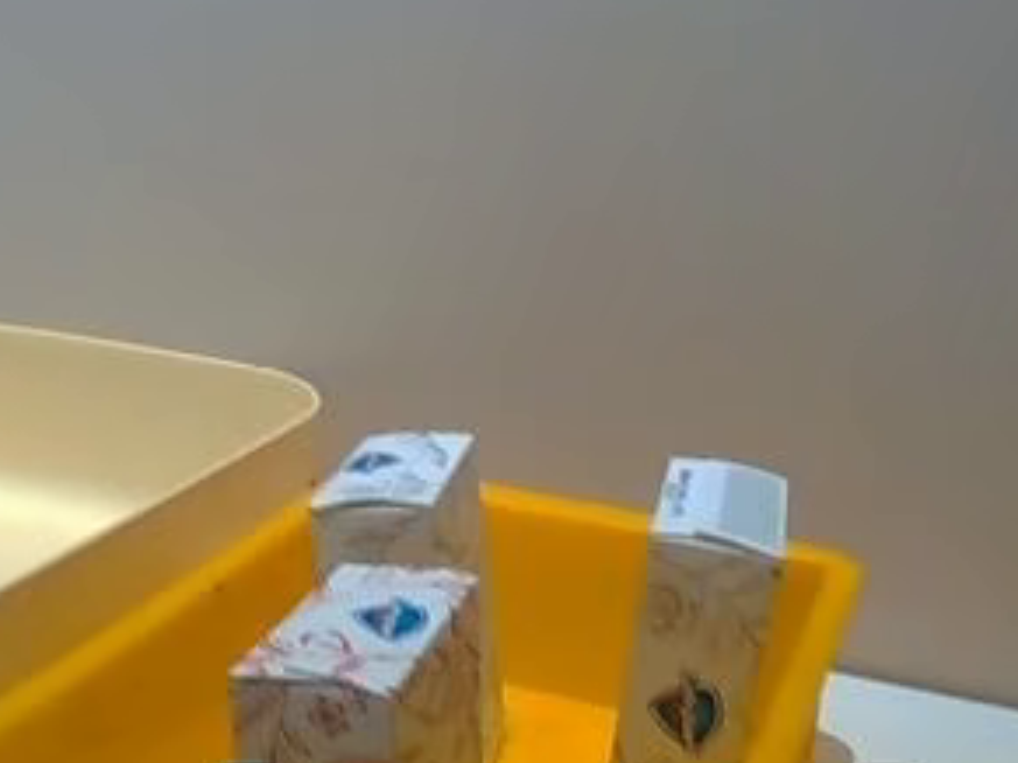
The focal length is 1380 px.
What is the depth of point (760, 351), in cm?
48.7
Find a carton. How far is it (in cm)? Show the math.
Position in the image: (725, 516)
Edge pixels: (634, 648), (758, 670)
Size in pixels = sqrt((758 - 634)^2 + (670 - 648)^2) = 126 px
Real size ≈ 3.3 cm
Depth = focal length * real size / size in pixels = 1380 * 3.3 / 126 = 36.1 cm
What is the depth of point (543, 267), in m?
0.507
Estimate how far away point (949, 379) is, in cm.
46.6
